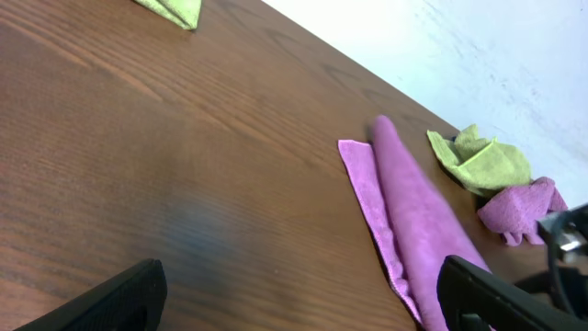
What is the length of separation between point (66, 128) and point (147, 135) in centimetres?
5.5

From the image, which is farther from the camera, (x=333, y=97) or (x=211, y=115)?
(x=333, y=97)

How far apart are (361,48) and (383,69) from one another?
7.4 centimetres

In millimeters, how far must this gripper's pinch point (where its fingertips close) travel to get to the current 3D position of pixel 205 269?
143

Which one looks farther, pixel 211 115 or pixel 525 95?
pixel 525 95

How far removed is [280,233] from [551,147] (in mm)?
949

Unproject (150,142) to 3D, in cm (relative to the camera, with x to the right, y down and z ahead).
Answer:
(-12.3, -2.0, 25.0)

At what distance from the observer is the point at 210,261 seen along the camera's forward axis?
22.1 cm

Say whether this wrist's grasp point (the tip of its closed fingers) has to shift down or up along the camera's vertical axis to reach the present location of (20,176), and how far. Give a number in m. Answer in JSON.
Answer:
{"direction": "up", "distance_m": 0.028}

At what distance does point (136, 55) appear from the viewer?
0.970ft

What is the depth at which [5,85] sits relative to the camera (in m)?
0.211

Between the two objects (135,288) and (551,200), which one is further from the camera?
(551,200)

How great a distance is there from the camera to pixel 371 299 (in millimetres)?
285

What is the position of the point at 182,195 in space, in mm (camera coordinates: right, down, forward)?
(-91, 23, 239)

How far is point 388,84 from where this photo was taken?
66.0cm

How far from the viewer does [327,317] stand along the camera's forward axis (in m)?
0.249

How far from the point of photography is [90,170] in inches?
8.28

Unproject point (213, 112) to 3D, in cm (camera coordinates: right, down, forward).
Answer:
(-8.6, -5.6, 31.1)

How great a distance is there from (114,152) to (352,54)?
534 mm

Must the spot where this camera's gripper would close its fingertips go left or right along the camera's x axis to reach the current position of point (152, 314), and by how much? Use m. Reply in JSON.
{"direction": "left", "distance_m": 0.043}

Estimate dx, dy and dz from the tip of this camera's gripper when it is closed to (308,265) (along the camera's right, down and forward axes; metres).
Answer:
(0.012, 0.055, 0.173)

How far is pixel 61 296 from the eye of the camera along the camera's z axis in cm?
16.4

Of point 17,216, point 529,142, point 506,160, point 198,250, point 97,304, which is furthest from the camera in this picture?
point 529,142

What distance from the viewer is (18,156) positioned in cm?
19.1

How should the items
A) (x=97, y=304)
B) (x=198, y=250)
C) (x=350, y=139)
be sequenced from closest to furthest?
(x=97, y=304)
(x=198, y=250)
(x=350, y=139)

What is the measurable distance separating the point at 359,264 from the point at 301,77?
0.289m

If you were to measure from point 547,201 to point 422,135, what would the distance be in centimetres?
24.3
